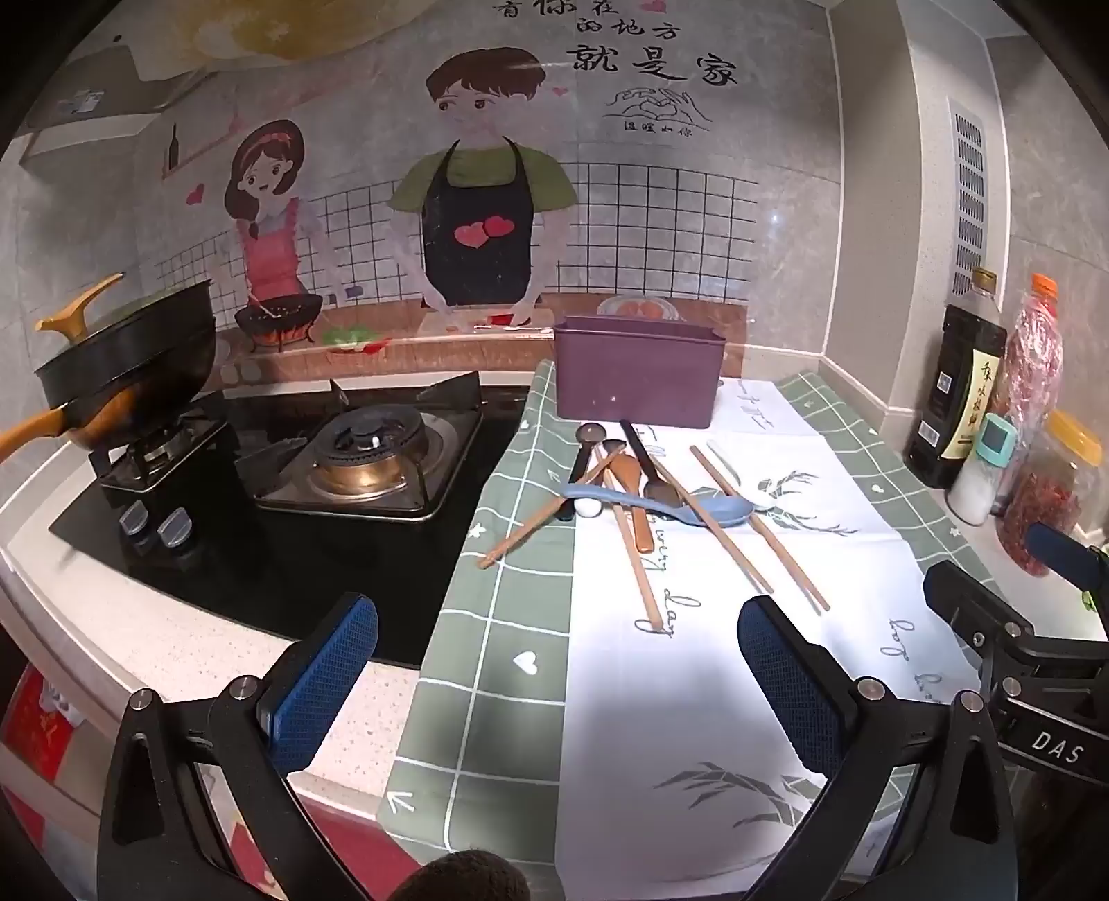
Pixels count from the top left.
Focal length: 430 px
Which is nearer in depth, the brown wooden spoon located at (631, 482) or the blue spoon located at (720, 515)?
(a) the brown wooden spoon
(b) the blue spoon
(b) the blue spoon
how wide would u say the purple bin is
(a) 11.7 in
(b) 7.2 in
(b) 7.2 in
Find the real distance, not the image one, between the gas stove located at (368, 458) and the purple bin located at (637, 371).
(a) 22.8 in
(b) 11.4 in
(b) 11.4 in
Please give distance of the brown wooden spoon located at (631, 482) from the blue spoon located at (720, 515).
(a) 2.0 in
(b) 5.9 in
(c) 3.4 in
(c) 3.4 in
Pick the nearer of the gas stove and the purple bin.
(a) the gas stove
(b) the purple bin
(a) the gas stove
